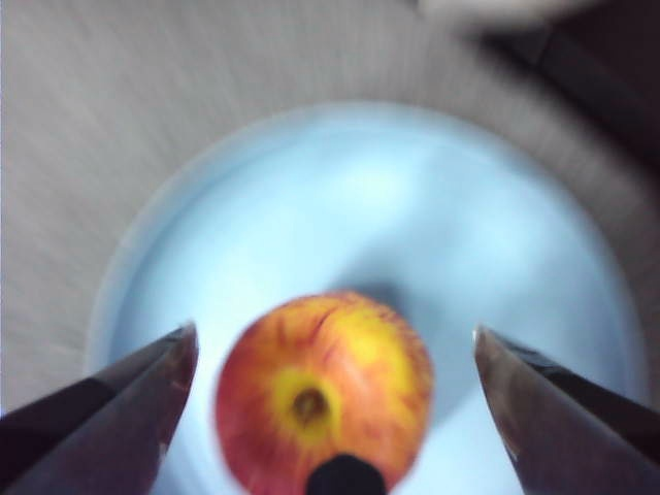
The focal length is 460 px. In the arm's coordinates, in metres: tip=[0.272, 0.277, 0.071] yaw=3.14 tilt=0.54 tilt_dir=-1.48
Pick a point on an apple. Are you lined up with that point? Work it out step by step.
Apple: pixel (326, 378)
Where the gripper would land: (337, 335)
Offset right in the picture ≈ -0.003 m
Offset up in the picture ≈ -0.011 m
Picture right, in the arm's axes = (cos(yaw), sin(yaw)) = (cos(3.14), sin(3.14)) = (-1.000, 0.002)
Picture up, in the arm's axes = (-sin(yaw), cos(yaw)) = (-0.002, -1.000)
Move = offset right * picture right + offset up * picture up = -0.003 * (-1.000, 0.002) + (-0.011) * (-0.002, -1.000) = (0.003, 0.011) m
Target = tip + move = (0.272, 0.277) + (0.003, 0.011) = (0.275, 0.288) m
Distance to move = sqrt(0.003^2 + 0.011^2) = 0.011 m
Lined up (within 0.02 m)? 0.011 < 0.02, so yes
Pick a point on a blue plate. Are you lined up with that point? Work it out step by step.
Blue plate: pixel (402, 205)
Where the gripper would land: (337, 335)
Offset right in the picture ≈ 0.024 m
Offset up in the picture ≈ 0.052 m
Picture right, in the arm's axes = (cos(yaw), sin(yaw)) = (cos(3.14), sin(3.14)) = (-1.000, 0.002)
Picture up, in the arm's axes = (-sin(yaw), cos(yaw)) = (-0.002, -1.000)
Move = offset right * picture right + offset up * picture up = 0.024 * (-1.000, 0.002) + 0.052 * (-0.002, -1.000) = (-0.024, -0.052) m
Target = tip + move = (0.272, 0.277) + (-0.024, -0.052) = (0.248, 0.225) m
Distance to move = sqrt((-0.024)^2 + (-0.052)^2) = 0.057 m
Lined up (within 0.02 m)? 0.057 >= 0.02, so no
